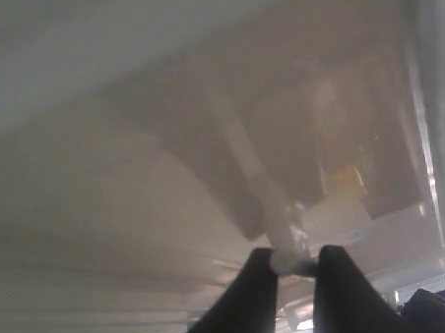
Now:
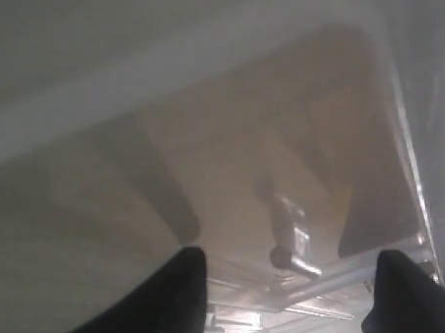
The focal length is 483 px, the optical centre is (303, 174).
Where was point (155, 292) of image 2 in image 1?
on the gripper
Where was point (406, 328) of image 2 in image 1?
on the gripper
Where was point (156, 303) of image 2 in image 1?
on the gripper
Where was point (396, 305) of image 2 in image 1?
on the gripper
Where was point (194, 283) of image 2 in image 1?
on the gripper
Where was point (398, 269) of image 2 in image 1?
on the gripper
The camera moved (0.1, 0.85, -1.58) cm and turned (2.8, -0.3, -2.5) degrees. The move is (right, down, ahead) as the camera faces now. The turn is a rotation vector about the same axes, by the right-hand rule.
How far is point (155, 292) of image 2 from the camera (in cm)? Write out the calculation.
In image 1: it moves with the camera, so can't triangulate
Estimated depth ≈ 9.1 cm
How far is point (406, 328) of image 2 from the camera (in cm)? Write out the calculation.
In image 1: it moves with the camera, so can't triangulate
Estimated depth ≈ 9.8 cm
